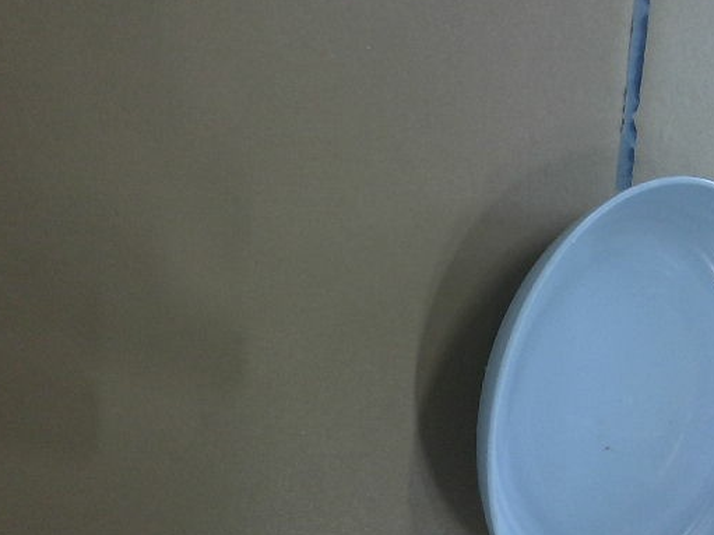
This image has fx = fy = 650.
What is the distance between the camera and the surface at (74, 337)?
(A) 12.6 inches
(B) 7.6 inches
B
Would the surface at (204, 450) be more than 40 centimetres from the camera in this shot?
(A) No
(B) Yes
A
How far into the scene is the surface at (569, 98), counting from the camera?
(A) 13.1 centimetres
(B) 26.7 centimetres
B
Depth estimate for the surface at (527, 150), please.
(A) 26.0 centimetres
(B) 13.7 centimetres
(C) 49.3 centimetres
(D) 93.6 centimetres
A
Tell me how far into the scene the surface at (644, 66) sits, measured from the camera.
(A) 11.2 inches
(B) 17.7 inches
A
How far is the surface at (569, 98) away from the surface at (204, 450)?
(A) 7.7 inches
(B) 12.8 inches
A
